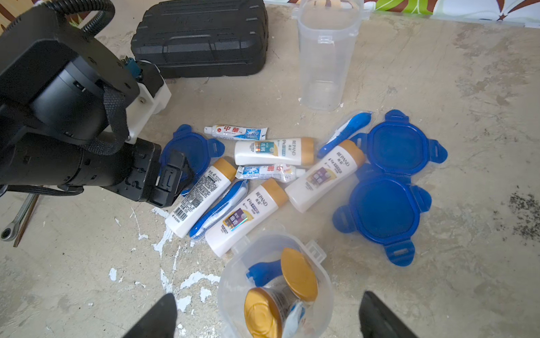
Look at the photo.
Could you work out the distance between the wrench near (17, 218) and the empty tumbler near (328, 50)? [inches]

I'd say 21.2 inches.

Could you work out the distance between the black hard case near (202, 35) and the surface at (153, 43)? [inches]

I'd say 3.6 inches.

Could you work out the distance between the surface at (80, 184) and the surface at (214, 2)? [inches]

I'd say 15.2 inches.

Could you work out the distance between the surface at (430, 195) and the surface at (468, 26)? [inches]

I'd say 13.0 inches.

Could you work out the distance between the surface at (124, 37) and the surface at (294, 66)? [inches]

I'd say 16.6 inches.

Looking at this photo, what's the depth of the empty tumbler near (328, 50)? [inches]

The empty tumbler near (328, 50) sits about 11.0 inches away.

